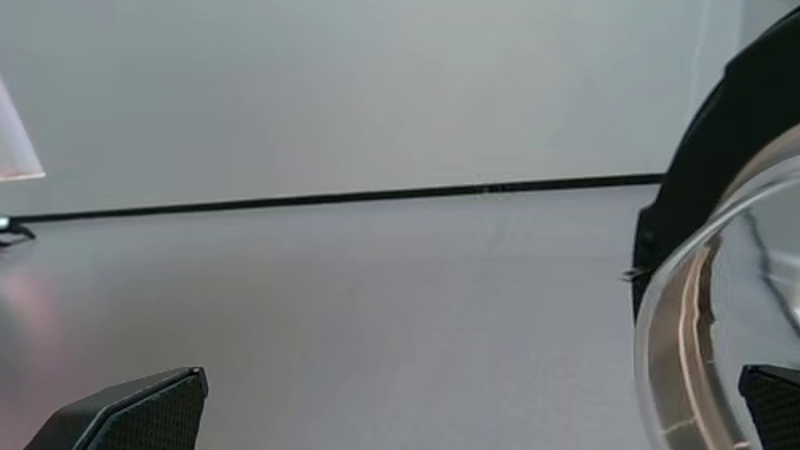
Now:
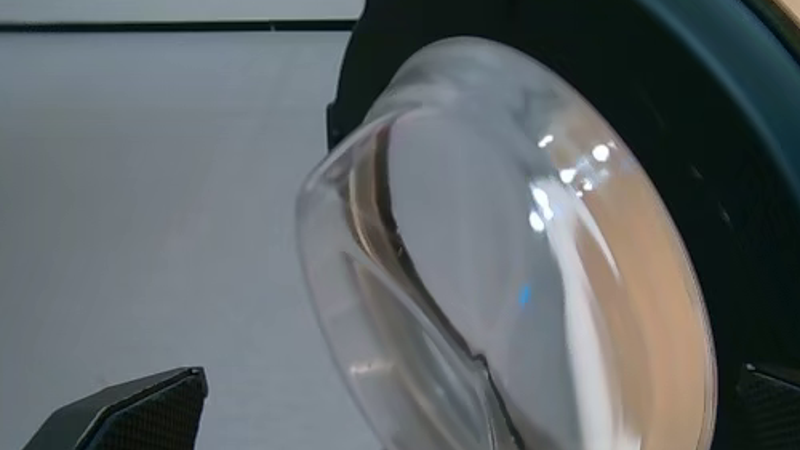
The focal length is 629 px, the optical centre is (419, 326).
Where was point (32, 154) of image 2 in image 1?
[283, 301]
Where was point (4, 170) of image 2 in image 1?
[260, 315]
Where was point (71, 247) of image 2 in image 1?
[315, 380]
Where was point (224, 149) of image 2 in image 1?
[451, 294]
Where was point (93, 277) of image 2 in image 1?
[335, 408]
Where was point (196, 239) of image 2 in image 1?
[429, 375]
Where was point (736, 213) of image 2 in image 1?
out of view
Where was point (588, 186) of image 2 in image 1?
out of view
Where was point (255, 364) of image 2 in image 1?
out of view
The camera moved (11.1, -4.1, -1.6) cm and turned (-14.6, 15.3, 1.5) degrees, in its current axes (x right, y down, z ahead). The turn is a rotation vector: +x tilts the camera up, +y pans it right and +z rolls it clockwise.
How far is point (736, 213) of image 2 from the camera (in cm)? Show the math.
In image 1: out of view, so can't triangulate
Estimated depth ≈ 21.7 cm
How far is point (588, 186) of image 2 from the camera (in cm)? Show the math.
In image 1: out of view, so can't triangulate
Estimated depth ≈ 25.6 cm
